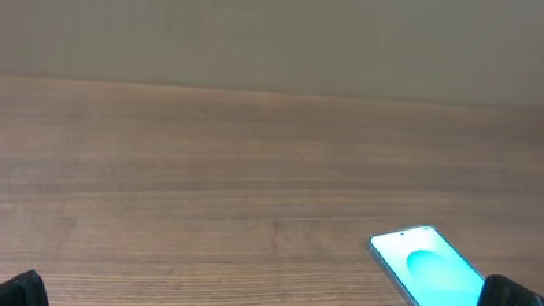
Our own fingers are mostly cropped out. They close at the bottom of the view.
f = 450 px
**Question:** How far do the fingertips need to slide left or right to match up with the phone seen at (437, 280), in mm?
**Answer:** Roughly 130 millimeters to the right for the phone seen at (437, 280).

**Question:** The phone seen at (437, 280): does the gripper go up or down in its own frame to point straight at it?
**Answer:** To aim directly at the phone seen at (437, 280), the end effector must shift, in its own frame, down.

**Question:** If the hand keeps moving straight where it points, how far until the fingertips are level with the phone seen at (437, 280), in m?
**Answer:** 0.189 meters.

